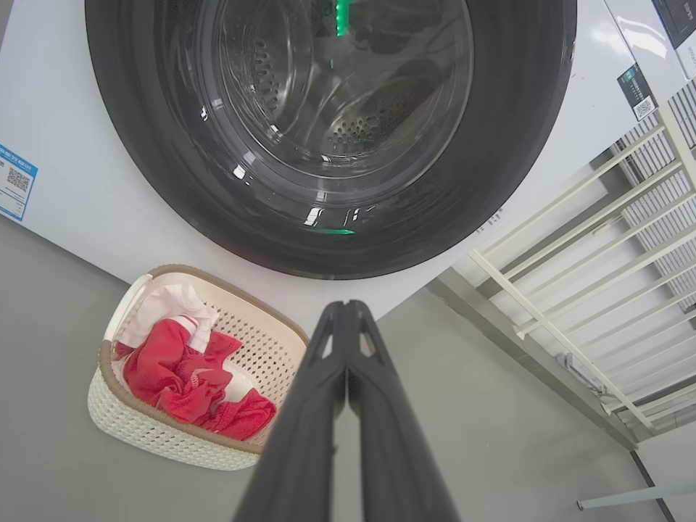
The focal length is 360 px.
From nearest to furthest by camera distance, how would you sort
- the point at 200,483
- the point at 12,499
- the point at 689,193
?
the point at 12,499 → the point at 200,483 → the point at 689,193

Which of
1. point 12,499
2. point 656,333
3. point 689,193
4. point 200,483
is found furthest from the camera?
point 656,333

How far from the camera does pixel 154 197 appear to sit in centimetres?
48.3

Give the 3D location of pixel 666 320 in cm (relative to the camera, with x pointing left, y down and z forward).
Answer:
(-185.9, 34.3, 197.0)

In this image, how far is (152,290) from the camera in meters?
0.499

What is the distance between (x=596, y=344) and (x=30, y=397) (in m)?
2.564

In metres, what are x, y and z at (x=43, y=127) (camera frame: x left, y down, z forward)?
(0.379, -0.167, 0.428)

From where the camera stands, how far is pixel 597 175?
57.27 inches

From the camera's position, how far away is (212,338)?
598 mm

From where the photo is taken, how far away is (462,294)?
174.0 cm

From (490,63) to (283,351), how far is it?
0.518m

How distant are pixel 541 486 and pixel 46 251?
5.214 ft

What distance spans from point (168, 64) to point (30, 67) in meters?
0.170

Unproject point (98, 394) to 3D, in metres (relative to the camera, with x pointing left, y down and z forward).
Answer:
(0.287, 0.155, 0.389)

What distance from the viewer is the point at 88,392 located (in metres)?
0.459

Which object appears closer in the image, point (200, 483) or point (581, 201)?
point (200, 483)

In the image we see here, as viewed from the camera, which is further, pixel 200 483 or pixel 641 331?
pixel 641 331

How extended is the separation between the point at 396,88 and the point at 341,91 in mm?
69

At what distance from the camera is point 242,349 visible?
0.627 meters

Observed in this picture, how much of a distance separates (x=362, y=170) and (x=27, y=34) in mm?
411

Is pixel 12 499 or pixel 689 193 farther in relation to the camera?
pixel 689 193

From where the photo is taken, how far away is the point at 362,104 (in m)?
0.454

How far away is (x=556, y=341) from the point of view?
2.078 meters
